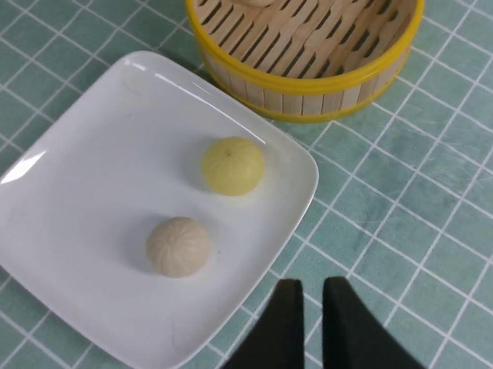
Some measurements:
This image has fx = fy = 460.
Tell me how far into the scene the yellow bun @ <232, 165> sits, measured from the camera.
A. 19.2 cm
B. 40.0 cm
B.
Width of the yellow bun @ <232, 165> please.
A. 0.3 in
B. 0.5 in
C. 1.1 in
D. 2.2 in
D.
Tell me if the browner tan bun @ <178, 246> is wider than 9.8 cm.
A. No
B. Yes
A.
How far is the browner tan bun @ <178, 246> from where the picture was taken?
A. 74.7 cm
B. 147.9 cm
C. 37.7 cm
C.
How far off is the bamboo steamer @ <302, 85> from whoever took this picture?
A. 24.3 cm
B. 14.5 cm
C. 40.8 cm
C.
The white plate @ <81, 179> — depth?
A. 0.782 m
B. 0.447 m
B.
